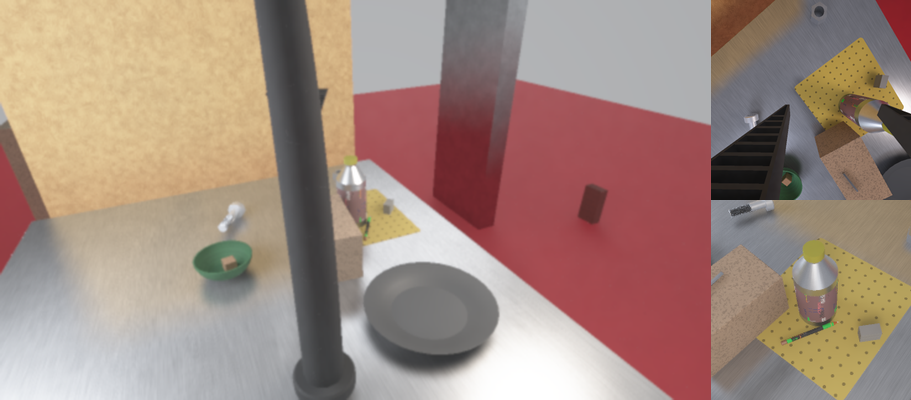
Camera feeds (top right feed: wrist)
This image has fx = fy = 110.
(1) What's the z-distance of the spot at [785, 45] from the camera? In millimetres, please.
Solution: 300 millimetres
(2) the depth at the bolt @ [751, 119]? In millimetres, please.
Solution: 288 millimetres
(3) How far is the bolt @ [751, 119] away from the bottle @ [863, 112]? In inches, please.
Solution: 10.7 inches
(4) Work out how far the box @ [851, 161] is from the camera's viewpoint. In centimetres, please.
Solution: 26.4 centimetres
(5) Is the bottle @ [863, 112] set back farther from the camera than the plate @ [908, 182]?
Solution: No
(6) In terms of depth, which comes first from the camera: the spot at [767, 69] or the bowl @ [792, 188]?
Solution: The spot at [767, 69]
